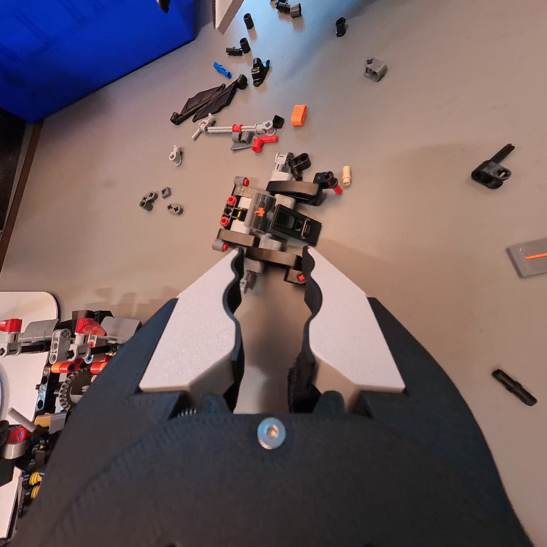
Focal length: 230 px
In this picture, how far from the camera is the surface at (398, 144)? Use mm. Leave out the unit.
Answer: 149
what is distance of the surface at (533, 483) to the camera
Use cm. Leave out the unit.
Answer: 9.9
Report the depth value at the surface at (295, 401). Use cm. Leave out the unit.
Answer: 13.7
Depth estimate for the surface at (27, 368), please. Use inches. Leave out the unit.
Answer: 8.3
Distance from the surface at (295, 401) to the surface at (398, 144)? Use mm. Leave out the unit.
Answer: 175
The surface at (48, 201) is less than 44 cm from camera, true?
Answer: yes
